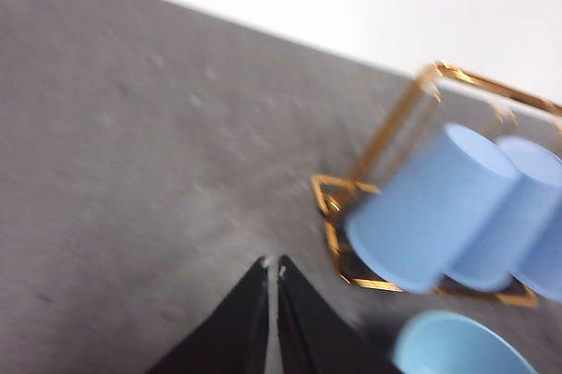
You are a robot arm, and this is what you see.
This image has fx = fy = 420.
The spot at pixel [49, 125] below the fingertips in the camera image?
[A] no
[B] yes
A

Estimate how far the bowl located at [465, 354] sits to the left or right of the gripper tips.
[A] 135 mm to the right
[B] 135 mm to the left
A

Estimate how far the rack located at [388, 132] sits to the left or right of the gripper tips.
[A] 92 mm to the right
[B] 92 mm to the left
A

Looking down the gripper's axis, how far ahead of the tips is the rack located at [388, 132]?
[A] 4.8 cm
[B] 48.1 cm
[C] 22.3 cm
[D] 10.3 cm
C

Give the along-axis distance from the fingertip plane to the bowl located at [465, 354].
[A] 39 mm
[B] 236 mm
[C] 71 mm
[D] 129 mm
D

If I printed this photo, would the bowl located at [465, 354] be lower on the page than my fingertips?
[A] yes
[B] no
A

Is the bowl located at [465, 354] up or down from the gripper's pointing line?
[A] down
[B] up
A

